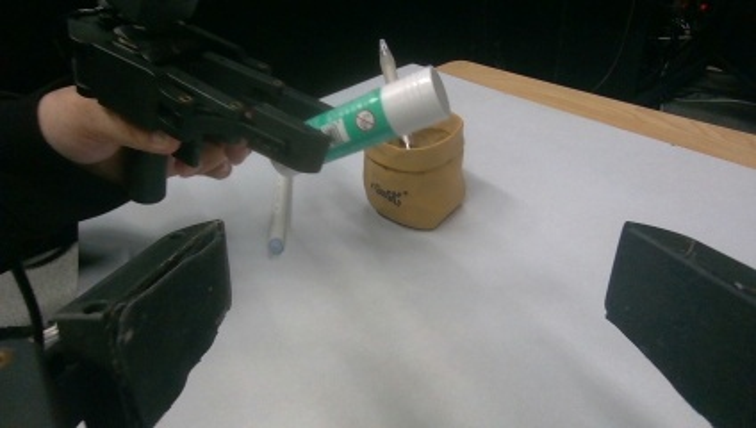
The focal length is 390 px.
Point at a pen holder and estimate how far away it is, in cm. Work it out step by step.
Pixel: (412, 177)
Edge pixels: (364, 174), (462, 171)
Size in the image = √((462 - 364)² + (174 - 171)²) = 98 px
Physical size ≈ 7.7 cm
Distance from the camera = focal length × physical size / size in the image = 390 × 7.7 / 98 = 30.6 cm
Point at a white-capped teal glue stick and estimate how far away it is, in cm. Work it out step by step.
Pixel: (405, 106)
Edge pixels: (370, 91), (389, 139)
Size in the image = √((389 - 370)² + (139 - 91)²) = 52 px
Physical size ≈ 2.4 cm
Distance from the camera = focal length × physical size / size in the image = 390 × 2.4 / 52 = 18.0 cm
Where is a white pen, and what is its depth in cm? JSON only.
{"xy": [384, 52], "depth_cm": 31.2}
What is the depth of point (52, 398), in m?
0.048
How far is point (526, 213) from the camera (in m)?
0.311
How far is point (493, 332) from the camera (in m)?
0.233
